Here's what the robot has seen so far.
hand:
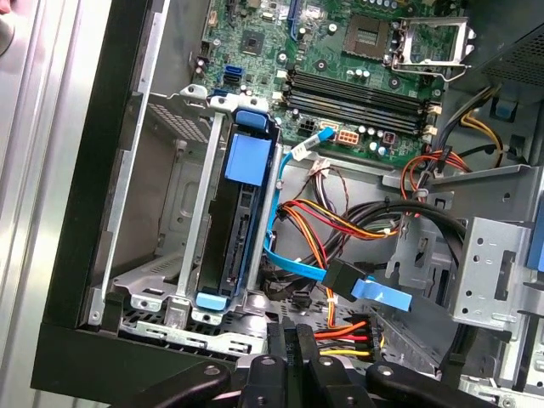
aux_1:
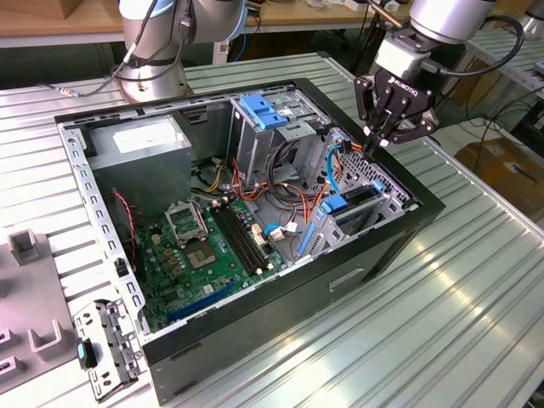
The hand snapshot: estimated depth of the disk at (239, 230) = 196 millimeters
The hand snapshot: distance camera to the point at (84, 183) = 173 millimeters
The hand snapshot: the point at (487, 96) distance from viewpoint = 320 millimeters
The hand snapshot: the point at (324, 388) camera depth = 92 millimeters
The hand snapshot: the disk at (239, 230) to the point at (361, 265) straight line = 191 millimeters
